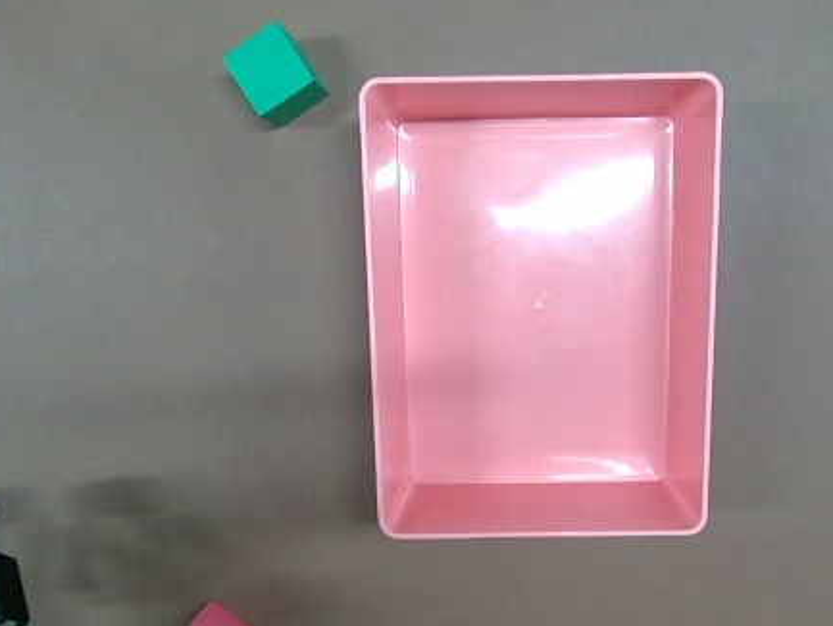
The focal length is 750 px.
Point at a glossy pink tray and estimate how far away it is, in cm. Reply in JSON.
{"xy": [541, 210], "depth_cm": 59.8}
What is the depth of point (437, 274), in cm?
61.0
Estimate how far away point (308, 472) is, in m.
0.646
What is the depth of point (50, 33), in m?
0.575
